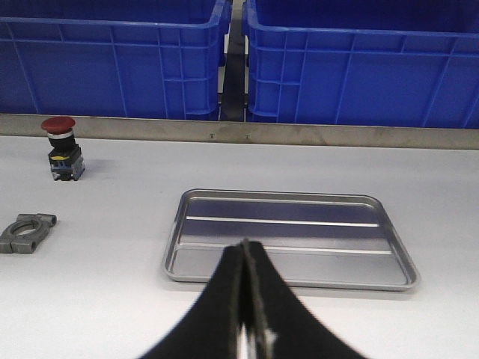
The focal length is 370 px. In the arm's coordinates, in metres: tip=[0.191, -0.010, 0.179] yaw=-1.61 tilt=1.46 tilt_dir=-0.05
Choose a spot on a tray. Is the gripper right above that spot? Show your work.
Tray: pixel (325, 241)
Spot straight below the gripper: below the image
Offset right in the image ≈ 0.094 m
Offset up in the image ≈ 0.224 m
Image right, in the arm's axes = (cos(yaw), sin(yaw)) = (cos(-1.61), sin(-1.61)) = (-0.039, -0.999)
Image up, in the arm's axes = (-sin(yaw), cos(yaw)) = (0.999, -0.039)
Move = offset right * image right + offset up * image up = 0.094 * (-0.039, -0.999) + 0.224 * (0.999, -0.039) = (0.220, -0.103) m
Target = tip + move = (0.191, -0.010) + (0.220, -0.103) = (0.411, -0.113) m
Length of the move = sqrt(0.220^2 + (-0.103)^2) = 0.243 m
Lined up (within 0.02 m)? 0.243 >= 0.02, so no
